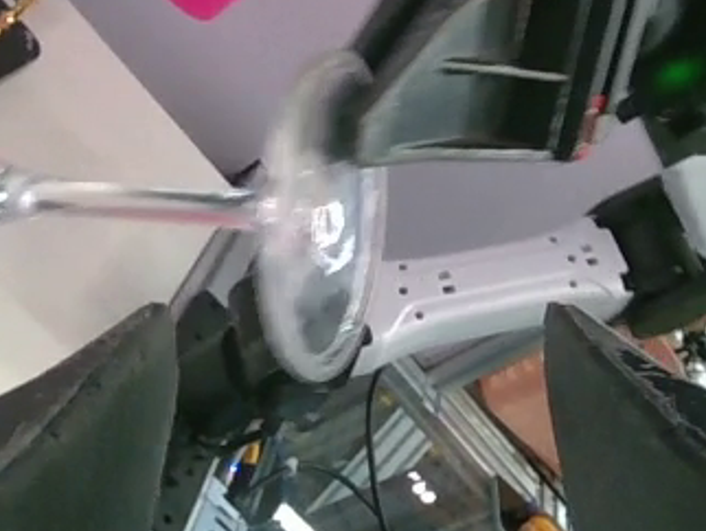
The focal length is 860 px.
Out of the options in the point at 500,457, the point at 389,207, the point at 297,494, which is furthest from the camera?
the point at 500,457

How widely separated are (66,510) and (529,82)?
178 millimetres

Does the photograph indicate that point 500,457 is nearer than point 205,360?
No

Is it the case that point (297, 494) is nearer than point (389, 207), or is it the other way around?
point (297, 494)

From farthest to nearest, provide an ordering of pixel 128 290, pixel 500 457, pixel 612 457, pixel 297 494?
pixel 500 457, pixel 297 494, pixel 128 290, pixel 612 457

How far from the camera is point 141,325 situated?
0.434ft

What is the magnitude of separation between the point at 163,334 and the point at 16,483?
5.4cm

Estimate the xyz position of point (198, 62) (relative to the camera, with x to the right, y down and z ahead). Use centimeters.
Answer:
(-14.6, -19.2, 80.0)

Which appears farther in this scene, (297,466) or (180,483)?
(297,466)

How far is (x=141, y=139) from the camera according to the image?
717 mm

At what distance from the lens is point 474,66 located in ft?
0.697

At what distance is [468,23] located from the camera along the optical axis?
0.674 ft

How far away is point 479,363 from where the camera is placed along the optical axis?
2.937 ft

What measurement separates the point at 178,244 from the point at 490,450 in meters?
0.461

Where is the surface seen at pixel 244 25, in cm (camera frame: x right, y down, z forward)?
(-10.0, -22.1, 77.5)

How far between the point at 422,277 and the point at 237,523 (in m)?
0.213

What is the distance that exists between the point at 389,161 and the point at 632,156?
0.651 metres

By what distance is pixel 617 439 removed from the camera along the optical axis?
10.4 centimetres

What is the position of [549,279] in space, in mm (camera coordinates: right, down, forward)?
(127, 9, 550)

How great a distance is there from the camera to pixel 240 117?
2.711 ft

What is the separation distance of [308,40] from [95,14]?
0.201m

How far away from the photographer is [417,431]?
2.818ft

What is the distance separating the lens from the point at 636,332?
564 millimetres
